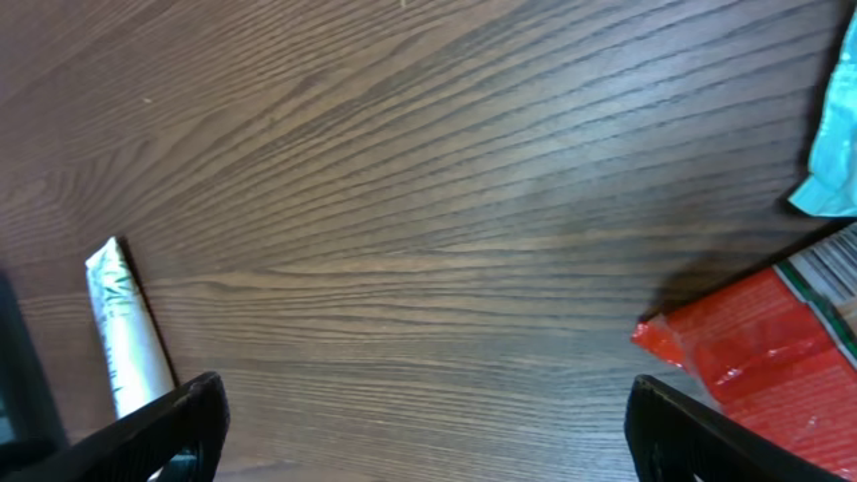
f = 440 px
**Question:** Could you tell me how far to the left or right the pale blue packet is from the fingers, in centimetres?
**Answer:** right: 15.3

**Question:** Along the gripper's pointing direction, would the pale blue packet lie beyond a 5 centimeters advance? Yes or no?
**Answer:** yes

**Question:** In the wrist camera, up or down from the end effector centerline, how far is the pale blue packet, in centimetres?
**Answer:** up: 1.8

